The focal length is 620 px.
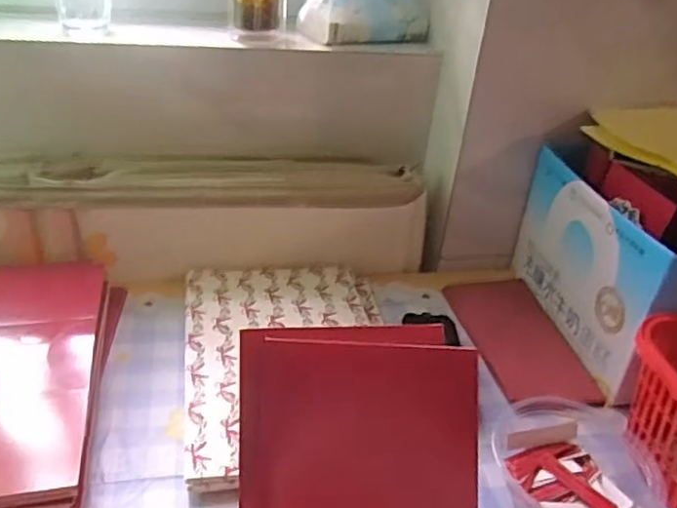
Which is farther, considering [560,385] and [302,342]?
[560,385]

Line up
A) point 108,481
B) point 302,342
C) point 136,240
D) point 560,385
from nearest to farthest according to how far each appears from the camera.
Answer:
1. point 302,342
2. point 108,481
3. point 560,385
4. point 136,240

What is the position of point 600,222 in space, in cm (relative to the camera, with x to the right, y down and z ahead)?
(23.1, -2.8, 55.6)

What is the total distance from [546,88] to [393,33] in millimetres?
182

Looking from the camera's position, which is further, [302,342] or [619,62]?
[619,62]

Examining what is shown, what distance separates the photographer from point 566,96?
25.65 inches

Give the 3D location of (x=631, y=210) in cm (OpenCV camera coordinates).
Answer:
(25.2, -3.8, 54.2)

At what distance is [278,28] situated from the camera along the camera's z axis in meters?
0.68

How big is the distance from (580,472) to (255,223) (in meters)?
0.39

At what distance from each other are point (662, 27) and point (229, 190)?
0.47 metres

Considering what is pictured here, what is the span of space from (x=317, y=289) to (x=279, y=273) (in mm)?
46

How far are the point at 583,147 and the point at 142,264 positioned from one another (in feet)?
1.55

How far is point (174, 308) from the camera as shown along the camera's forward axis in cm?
61.1

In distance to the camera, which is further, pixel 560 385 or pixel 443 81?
pixel 443 81

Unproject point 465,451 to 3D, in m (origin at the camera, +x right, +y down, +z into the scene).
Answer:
(0.051, 0.079, 0.252)

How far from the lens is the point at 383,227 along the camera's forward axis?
2.246 ft

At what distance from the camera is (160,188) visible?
2.116 feet

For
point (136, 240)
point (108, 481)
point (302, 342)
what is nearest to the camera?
point (302, 342)

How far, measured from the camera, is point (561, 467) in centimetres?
47.5

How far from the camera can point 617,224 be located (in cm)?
53.5

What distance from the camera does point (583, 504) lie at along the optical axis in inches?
17.64

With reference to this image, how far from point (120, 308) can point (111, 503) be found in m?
0.23

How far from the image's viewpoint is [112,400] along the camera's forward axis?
51.4 centimetres
